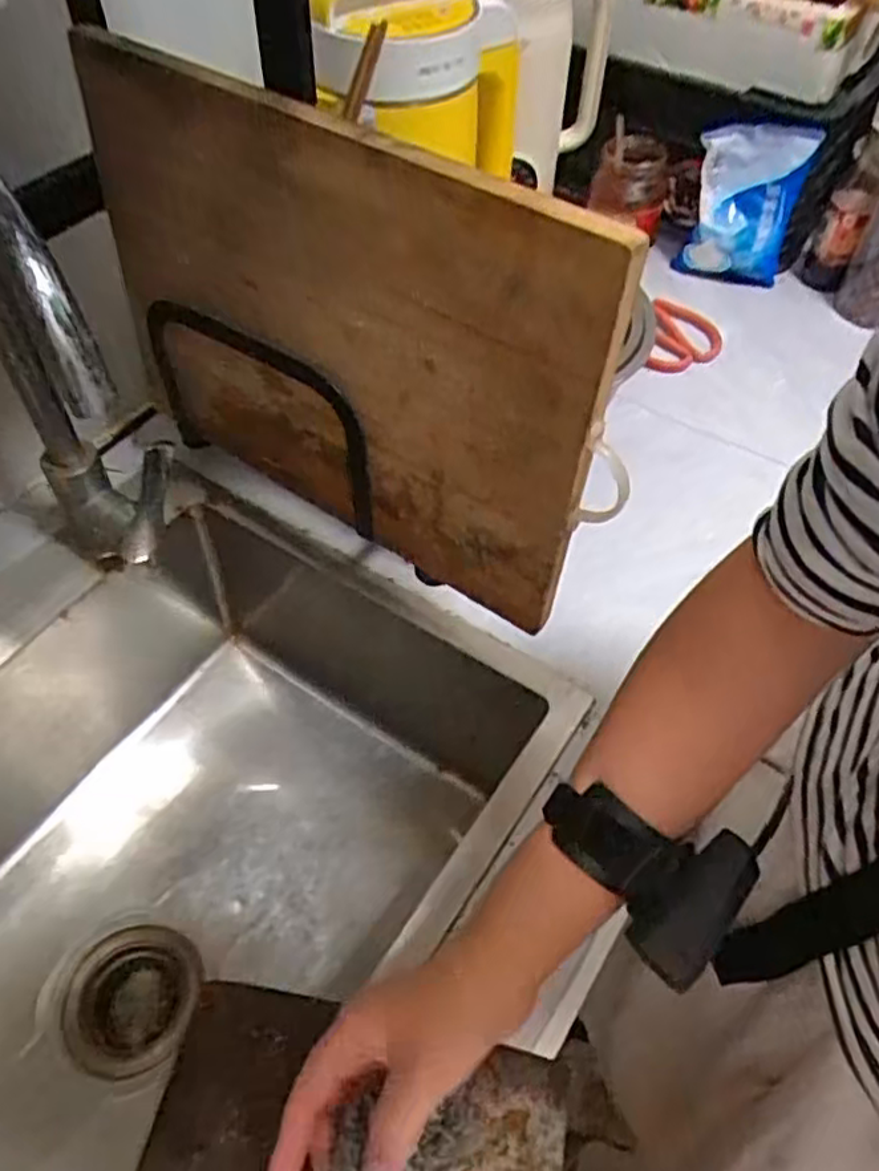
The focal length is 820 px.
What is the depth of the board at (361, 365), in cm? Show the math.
Opposite edges: (71, 53), (644, 272)
Real size ≈ 37.8 cm
Size in the image = sqrt((644 - 71)^2 + (272 - 53)^2) = 613 px
Depth = focal length * real size / size in the image = 820 * 37.8 / 613 = 50.6 cm
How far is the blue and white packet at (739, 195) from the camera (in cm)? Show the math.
Opposite edges: (765, 123), (729, 281)
Real size ≈ 17.1 cm
Size in the image = sqrt((765 - 729)^2 + (281 - 123)^2) = 162 px
Depth = focal length * real size / size in the image = 820 * 17.1 / 162 = 86.6 cm
